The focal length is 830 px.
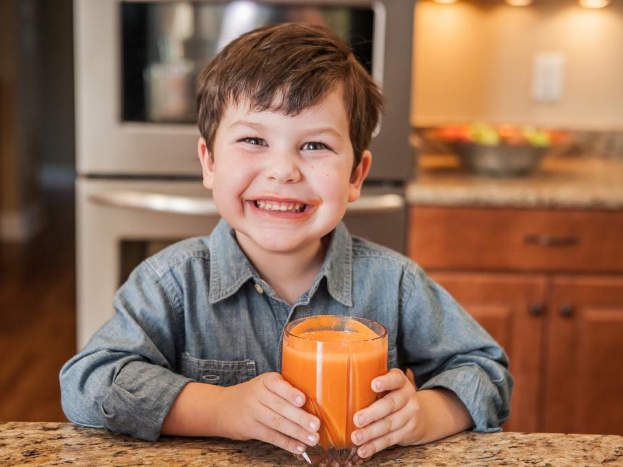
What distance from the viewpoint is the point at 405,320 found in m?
1.09

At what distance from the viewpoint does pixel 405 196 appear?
220cm

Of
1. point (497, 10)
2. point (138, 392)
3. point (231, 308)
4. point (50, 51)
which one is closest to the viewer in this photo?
point (138, 392)

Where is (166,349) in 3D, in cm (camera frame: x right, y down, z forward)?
(-18, 14, 102)

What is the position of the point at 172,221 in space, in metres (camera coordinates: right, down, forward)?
(-0.36, -0.03, 2.15)

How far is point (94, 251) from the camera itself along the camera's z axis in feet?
7.07

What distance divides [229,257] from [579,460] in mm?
498

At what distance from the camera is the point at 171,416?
0.86 m

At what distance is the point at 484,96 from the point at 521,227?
75cm

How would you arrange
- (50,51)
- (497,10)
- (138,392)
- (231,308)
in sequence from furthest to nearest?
(50,51) > (497,10) > (231,308) > (138,392)

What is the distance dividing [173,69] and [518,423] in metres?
1.35

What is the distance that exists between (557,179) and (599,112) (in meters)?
0.54

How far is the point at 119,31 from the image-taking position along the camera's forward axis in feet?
6.87

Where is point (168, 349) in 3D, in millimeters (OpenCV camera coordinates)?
(-178, 144, 1026)

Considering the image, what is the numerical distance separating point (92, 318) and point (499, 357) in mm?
1408

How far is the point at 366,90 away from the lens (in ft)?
3.44

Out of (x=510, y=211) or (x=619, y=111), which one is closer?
(x=510, y=211)

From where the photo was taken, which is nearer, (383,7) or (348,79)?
(348,79)

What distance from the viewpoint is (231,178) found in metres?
0.97

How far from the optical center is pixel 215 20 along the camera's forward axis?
2099mm

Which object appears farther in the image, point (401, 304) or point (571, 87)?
point (571, 87)

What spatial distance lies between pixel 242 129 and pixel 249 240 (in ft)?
0.61

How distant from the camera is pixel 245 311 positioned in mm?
1062
